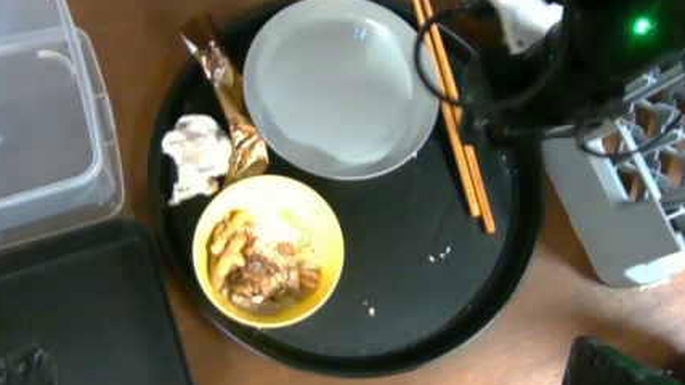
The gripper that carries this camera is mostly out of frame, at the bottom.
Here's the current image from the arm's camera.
* **lateral correction for the plate near column 340, row 108:** right
* **the plate near column 340, row 108 axial distance ahead of gripper:** 16.3 inches
